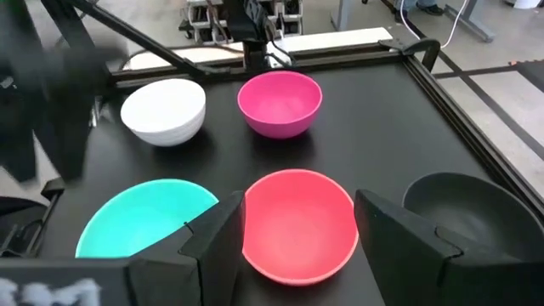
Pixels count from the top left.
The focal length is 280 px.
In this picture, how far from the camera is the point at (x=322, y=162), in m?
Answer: ~0.474 meters
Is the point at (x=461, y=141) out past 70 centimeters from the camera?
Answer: No
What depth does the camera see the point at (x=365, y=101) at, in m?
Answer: ~0.577 meters
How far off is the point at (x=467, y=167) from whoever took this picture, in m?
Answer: ~0.449 meters
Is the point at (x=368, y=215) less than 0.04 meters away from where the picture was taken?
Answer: No
